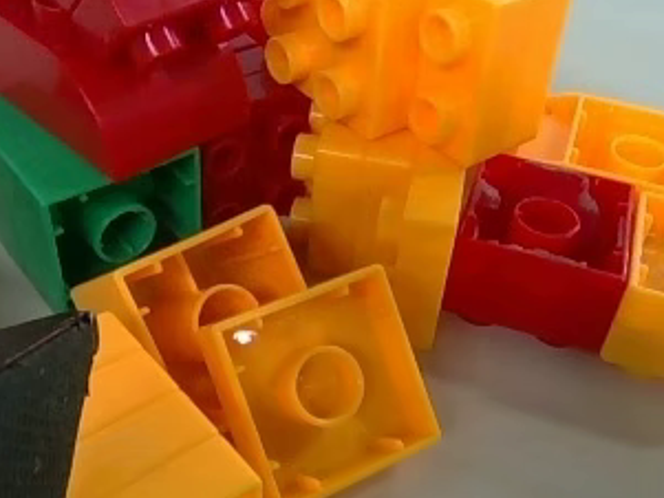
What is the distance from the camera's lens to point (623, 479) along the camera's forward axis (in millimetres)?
134

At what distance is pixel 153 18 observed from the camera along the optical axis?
127 millimetres

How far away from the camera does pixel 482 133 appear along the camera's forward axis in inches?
5.35

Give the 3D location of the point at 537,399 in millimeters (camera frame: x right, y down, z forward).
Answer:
(35, 26, 145)

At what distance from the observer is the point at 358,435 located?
13.6 cm

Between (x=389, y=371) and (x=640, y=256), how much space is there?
0.165 feet

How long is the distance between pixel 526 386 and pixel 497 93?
5.0cm

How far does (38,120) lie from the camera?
0.154m

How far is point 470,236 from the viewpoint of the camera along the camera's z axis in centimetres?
15.4

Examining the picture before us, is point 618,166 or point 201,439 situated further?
point 618,166

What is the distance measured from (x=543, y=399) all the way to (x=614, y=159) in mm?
61

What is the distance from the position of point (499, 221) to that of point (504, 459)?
4.7 centimetres

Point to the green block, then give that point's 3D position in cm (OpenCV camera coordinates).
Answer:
[78,214], at (-4.3, -0.6, 14.7)

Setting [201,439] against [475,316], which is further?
[475,316]

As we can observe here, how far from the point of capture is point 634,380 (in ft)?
0.496

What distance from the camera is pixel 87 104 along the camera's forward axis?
13.4 cm

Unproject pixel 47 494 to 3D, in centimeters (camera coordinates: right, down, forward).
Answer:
(-2.8, 2.4, 8.4)
